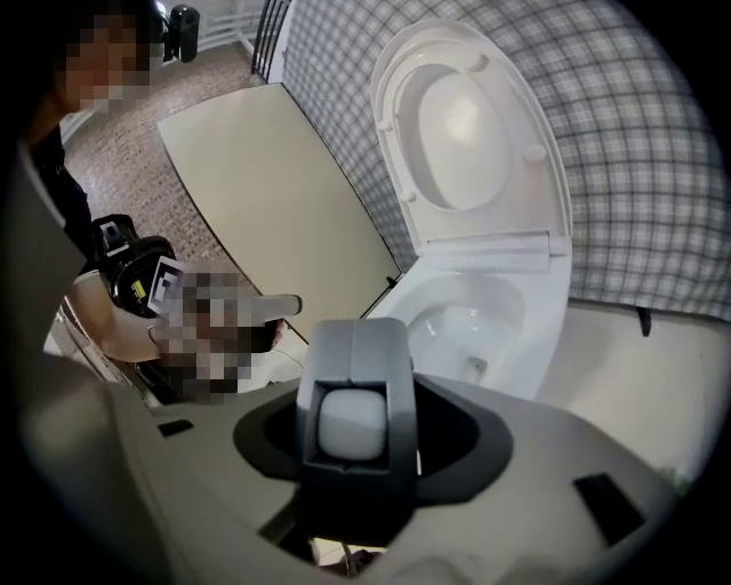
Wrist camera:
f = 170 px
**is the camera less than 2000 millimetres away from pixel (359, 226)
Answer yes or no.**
Yes

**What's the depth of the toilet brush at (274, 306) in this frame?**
180 millimetres

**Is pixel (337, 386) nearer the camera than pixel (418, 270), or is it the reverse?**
Pixel (337, 386)

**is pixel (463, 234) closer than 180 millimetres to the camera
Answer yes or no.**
No

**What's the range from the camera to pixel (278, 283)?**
917 millimetres

